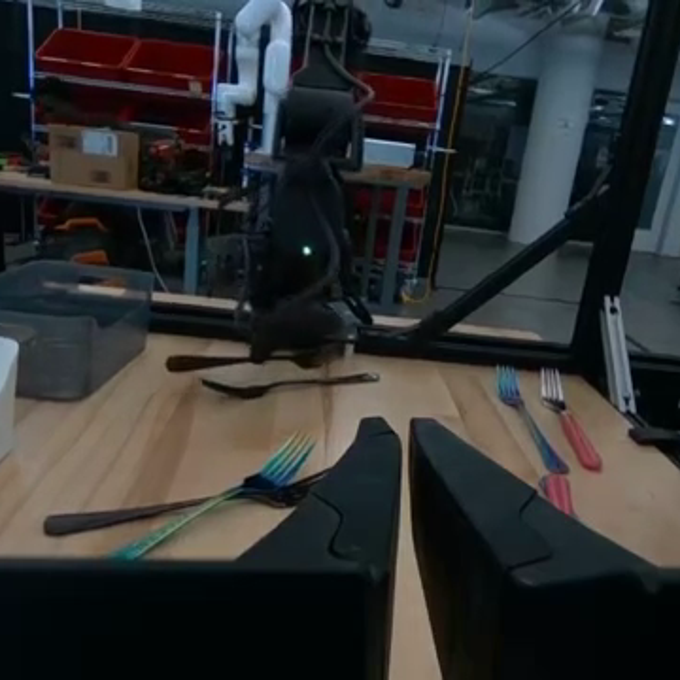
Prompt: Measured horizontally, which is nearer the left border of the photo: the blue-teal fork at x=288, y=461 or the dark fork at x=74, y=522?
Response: The dark fork.

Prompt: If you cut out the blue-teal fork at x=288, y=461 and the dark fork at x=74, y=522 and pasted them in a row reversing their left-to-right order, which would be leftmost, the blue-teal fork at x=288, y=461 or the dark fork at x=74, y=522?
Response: The blue-teal fork.

